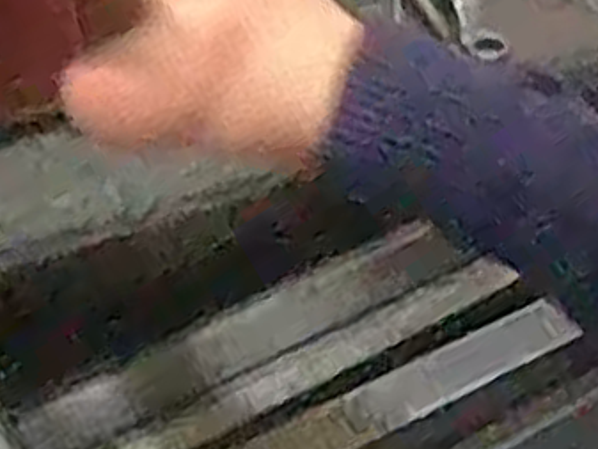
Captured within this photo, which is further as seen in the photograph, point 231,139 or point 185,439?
point 185,439

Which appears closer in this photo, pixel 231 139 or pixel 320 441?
pixel 231 139

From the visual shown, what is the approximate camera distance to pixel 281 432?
0.525 m

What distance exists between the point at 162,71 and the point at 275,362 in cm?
26.6

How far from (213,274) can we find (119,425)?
8.4 cm

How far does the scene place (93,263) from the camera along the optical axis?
0.592m

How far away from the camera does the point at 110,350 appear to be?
58.1cm

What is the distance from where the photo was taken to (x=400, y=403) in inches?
21.04

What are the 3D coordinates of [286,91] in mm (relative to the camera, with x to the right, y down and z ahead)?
(-4, -39, 353)

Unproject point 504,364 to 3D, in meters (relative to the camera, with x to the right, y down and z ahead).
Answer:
(0.091, 0.062, 0.537)

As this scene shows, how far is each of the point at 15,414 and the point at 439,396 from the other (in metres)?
0.189

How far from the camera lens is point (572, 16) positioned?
2.470ft

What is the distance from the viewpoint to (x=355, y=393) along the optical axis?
0.531 m

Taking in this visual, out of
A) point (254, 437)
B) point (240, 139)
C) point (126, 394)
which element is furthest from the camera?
point (126, 394)

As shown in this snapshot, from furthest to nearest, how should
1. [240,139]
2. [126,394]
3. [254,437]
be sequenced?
[126,394]
[254,437]
[240,139]

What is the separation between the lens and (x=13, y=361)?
0.565 m

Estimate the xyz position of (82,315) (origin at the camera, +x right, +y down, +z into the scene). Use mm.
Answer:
(-101, 42, 582)

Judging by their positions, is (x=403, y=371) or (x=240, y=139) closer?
(x=240, y=139)

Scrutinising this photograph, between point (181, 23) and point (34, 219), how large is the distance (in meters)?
0.336

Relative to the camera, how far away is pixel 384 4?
0.775 m

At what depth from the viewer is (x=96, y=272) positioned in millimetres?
592
